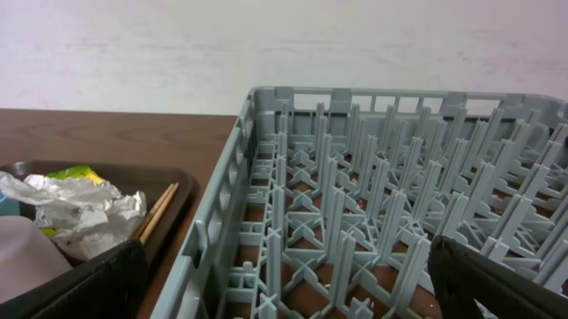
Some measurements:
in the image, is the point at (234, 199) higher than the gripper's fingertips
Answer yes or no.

Yes

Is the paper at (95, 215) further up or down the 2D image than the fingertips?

Up

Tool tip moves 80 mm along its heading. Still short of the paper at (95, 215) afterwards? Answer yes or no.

Yes

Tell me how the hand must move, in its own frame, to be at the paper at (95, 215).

Left: 19 cm, down: 10 cm, forward: 16 cm

